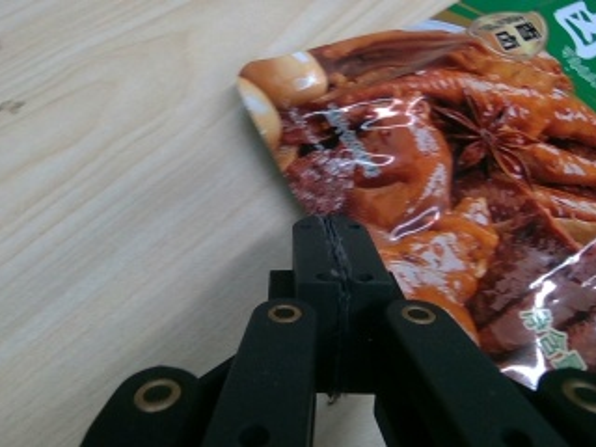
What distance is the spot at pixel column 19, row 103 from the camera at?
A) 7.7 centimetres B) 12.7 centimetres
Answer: B
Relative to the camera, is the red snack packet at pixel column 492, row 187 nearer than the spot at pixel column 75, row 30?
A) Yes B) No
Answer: A
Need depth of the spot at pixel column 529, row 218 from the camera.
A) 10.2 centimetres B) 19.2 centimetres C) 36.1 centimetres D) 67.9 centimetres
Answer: A
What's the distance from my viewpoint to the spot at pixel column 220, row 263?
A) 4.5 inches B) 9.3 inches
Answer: A
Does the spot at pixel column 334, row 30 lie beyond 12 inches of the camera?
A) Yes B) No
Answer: B
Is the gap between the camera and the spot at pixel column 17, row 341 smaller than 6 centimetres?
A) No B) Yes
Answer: A
